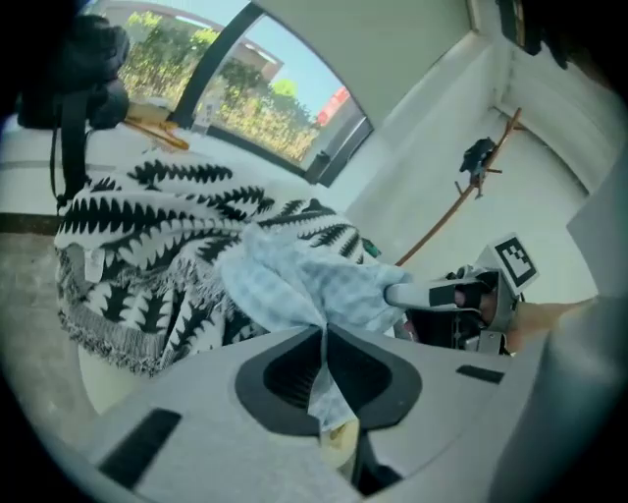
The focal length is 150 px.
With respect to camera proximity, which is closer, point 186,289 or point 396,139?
point 186,289

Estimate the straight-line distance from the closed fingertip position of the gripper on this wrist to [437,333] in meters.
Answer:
0.14

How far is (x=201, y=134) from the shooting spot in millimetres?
386

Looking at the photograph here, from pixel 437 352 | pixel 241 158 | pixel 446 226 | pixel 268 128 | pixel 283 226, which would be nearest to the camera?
pixel 437 352

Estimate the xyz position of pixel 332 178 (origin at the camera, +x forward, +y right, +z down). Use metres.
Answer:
(0.967, 0.100, -0.509)

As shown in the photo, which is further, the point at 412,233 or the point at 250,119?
the point at 412,233

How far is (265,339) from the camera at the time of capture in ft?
0.26

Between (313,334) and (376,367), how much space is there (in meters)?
0.04

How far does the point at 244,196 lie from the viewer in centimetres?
26.5

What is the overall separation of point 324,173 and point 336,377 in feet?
3.67

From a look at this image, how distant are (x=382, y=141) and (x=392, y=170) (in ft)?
0.63

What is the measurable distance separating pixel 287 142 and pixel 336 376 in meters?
0.96

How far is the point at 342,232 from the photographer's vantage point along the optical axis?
44.2 centimetres

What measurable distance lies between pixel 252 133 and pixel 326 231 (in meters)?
0.66

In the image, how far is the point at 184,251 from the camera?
159 millimetres

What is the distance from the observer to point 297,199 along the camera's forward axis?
0.46 meters

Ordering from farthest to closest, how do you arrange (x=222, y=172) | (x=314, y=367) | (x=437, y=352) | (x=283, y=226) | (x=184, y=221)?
(x=283, y=226) > (x=222, y=172) > (x=184, y=221) > (x=314, y=367) > (x=437, y=352)

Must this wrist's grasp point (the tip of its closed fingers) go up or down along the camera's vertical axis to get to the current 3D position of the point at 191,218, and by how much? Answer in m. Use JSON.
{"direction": "up", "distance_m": 0.104}

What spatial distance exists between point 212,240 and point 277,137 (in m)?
0.76

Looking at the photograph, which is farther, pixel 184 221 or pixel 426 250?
pixel 426 250

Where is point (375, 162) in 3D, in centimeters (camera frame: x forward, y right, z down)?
(78.3, 34.6, -53.6)

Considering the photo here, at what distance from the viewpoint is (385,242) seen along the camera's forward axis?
1665mm

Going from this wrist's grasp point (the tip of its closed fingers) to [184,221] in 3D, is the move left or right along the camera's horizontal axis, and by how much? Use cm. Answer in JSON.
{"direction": "left", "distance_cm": 20.5}

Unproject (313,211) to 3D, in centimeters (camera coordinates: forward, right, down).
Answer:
(43.4, -1.3, -11.9)

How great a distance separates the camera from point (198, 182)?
0.663ft

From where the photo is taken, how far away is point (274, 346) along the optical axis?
7.2 cm

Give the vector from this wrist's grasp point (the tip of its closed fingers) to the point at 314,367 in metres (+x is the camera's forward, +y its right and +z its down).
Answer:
(-0.022, -0.010, 0.029)
